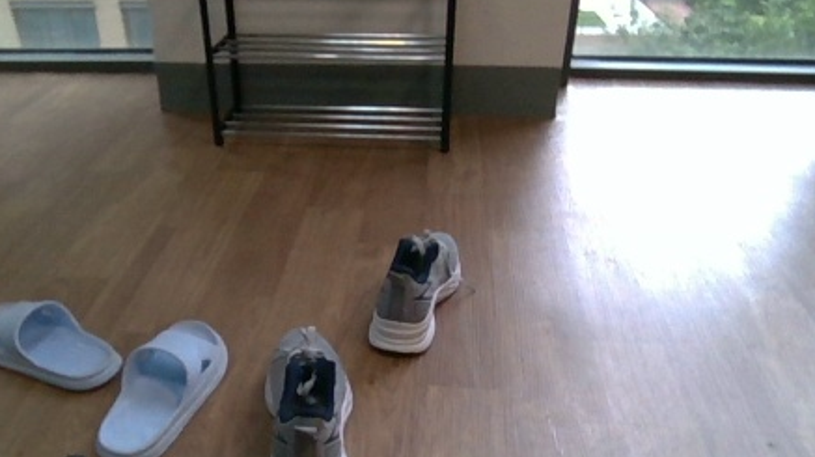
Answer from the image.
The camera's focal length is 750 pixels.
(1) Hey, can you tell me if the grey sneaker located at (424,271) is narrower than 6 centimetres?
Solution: no
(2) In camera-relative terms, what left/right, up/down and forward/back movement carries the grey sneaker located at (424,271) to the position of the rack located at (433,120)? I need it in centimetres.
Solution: 11.1 right; 40.5 up; 77.6 forward
